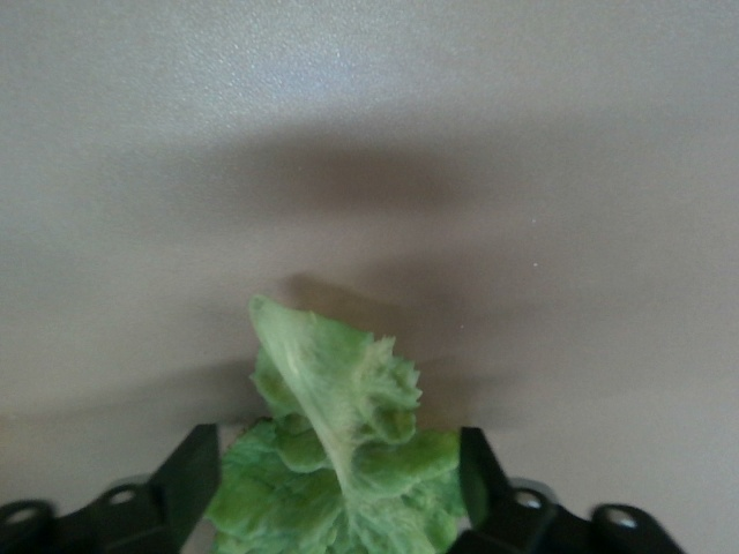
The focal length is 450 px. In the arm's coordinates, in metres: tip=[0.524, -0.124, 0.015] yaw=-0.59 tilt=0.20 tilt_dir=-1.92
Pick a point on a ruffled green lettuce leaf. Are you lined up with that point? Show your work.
Ruffled green lettuce leaf: at (336, 394)
Spot straight below the gripper: (342, 441)
Gap right in the image ≈ -0.002 m
Gap up in the image ≈ 0.024 m
Image right, in the arm's axes = (cos(yaw), sin(yaw)) = (cos(-0.59), sin(-0.59)) = (0.831, -0.556)
Image up, in the arm's axes = (-sin(yaw), cos(yaw)) = (0.556, 0.831)
Move = gap right × image right + gap up × image up = -0.002 × (0.831, -0.556) + 0.024 × (0.556, 0.831) = (0.012, 0.021) m
New position = tip + move = (0.524, -0.124) + (0.012, 0.021) = (0.536, -0.103) m
Length of the move = √(0.012² + 0.021²) = 0.024 m
Lined up (within 0.02 m)? 0.024 ≥ 0.02, so no
